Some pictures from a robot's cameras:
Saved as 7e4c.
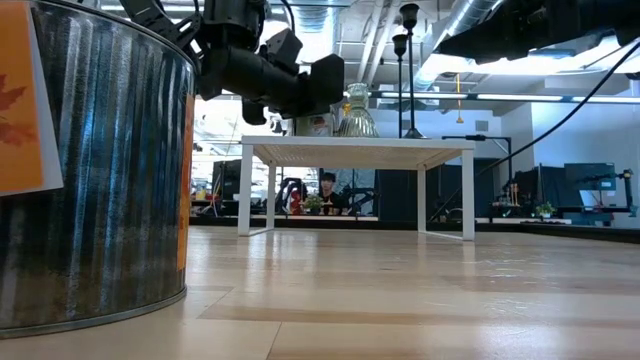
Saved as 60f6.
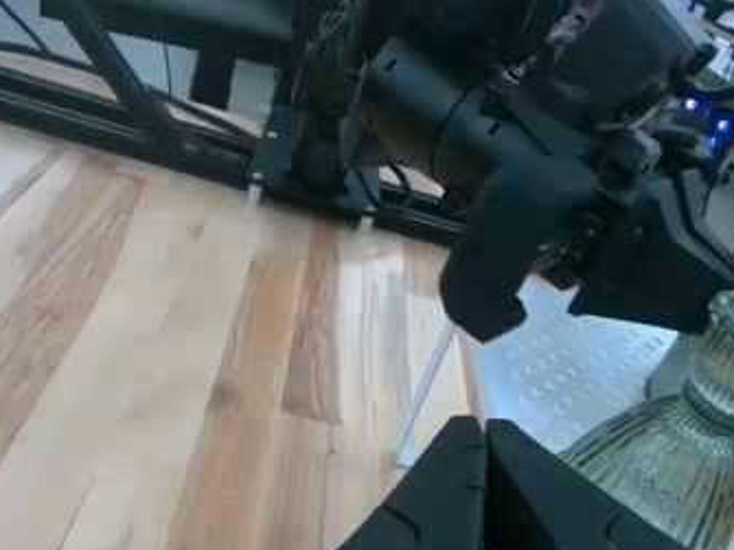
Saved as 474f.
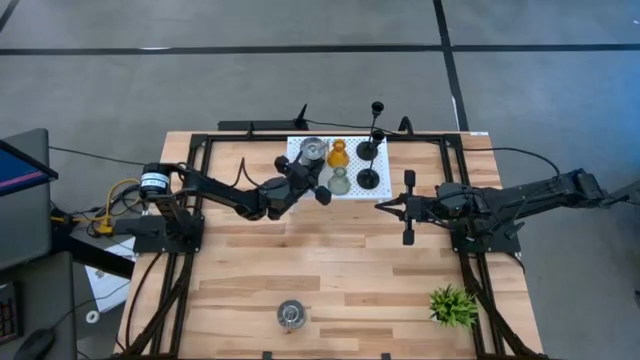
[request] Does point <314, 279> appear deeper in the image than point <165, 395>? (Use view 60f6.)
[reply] yes
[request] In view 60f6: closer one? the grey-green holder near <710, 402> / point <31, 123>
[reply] the grey-green holder near <710, 402>
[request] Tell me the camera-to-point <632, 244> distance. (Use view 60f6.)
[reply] roughly 238 mm
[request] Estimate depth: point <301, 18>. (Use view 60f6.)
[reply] roughly 972 mm
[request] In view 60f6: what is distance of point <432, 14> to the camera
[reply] roughly 284 mm
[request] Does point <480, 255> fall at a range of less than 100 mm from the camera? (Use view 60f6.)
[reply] no
